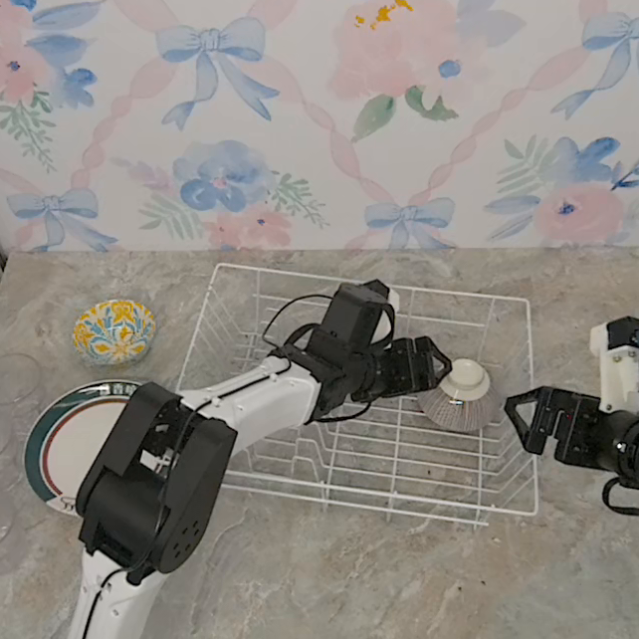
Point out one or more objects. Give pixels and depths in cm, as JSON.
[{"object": "clear glass", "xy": [7, 380], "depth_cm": 106.3}, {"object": "clear glass", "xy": [358, 496], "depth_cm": 87.2}]
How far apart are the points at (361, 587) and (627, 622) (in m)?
0.310
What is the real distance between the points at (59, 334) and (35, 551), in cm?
34.3
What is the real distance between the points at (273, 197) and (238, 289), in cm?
15.5
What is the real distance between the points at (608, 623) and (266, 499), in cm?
43.3
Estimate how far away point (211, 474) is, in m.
0.571
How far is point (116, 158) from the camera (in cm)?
111.5
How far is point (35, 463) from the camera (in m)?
0.944
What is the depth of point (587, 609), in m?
0.875
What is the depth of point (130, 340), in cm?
110.6
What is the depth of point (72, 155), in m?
1.109
